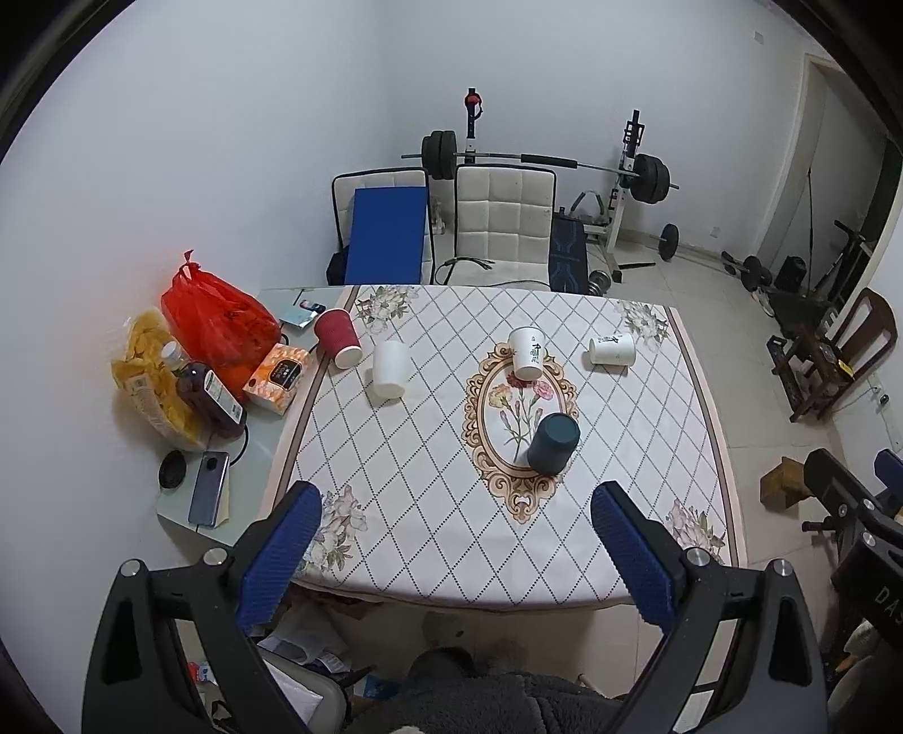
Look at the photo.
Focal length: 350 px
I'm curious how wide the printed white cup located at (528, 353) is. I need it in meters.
0.065 m
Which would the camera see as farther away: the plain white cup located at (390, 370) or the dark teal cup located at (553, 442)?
the plain white cup
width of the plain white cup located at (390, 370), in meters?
0.076 m
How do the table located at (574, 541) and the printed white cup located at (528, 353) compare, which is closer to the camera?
the table
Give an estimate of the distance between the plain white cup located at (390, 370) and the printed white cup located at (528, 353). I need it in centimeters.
25.4 cm
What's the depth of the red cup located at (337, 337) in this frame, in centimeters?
65.9 cm
